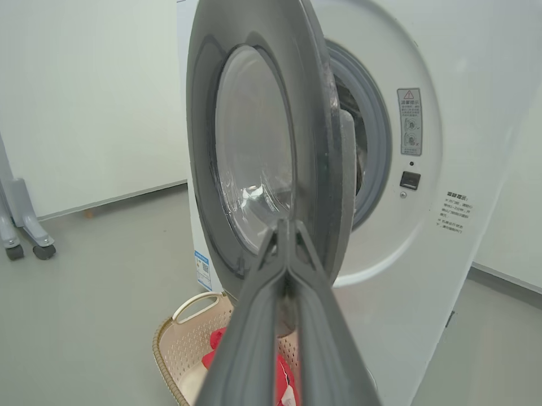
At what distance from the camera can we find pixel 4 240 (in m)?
0.91

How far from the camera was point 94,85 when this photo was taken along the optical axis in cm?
107.9

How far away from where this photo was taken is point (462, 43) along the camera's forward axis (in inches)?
10.55

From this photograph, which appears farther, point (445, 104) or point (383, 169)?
point (383, 169)

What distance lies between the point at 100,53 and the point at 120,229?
680mm

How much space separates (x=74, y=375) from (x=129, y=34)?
1.20 meters

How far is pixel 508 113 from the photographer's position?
25.8cm

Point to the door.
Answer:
[265, 158]

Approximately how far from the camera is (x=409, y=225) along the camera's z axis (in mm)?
365

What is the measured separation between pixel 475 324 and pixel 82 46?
1.57 m

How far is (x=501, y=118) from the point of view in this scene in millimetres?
262

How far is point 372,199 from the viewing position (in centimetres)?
39.8

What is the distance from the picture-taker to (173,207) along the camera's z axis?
1.36 m

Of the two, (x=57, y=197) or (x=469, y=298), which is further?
(x=57, y=197)

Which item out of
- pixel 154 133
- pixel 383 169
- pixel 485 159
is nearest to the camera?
pixel 485 159

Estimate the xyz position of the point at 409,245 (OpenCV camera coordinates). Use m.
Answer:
(0.183, 0.056, 0.356)

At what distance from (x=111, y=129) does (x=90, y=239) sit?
1.497ft

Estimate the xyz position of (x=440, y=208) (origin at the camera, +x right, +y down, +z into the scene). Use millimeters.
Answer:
(200, 7, 318)
